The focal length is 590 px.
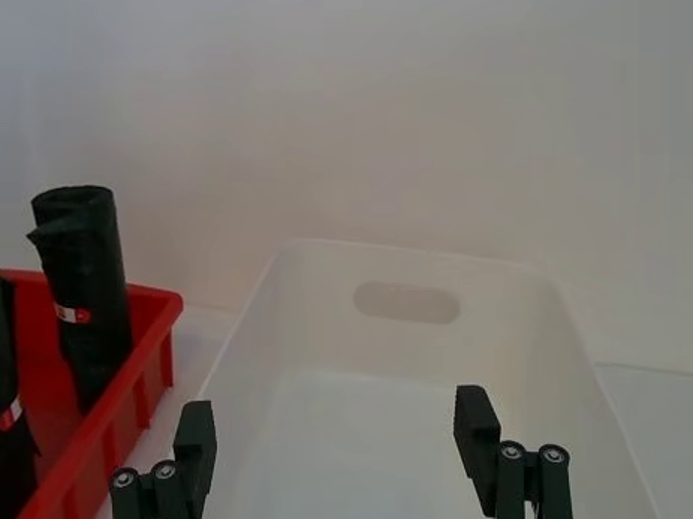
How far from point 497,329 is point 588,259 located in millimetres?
111

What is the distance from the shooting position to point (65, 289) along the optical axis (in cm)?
35.4

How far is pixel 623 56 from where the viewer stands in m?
0.406

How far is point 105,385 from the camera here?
38.7 centimetres

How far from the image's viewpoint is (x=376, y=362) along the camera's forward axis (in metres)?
0.465

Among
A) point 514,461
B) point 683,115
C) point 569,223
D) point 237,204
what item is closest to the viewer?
point 514,461

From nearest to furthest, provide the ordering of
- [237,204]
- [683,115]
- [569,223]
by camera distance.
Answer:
1. [683,115]
2. [569,223]
3. [237,204]

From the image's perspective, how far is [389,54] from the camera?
0.425 metres

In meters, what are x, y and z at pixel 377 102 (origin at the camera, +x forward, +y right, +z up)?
(0.444, 0.024, 0.120)

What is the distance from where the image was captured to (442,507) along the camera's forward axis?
36.6cm

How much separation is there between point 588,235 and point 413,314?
0.515 feet

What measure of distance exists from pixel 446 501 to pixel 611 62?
313mm

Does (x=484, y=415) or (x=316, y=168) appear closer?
(x=484, y=415)

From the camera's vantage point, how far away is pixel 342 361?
0.464m

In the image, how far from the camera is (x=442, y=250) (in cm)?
49.8

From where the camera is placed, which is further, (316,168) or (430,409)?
(316,168)

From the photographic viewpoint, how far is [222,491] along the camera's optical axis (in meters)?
0.340

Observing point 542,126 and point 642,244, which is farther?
point 642,244

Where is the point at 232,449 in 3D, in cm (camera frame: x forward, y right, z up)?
(34.5, -6.6, -11.0)

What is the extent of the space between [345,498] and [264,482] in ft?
0.167

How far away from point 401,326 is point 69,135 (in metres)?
0.322

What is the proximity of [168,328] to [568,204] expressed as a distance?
0.315m

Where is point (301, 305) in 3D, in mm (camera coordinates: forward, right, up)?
(442, -34, -34)
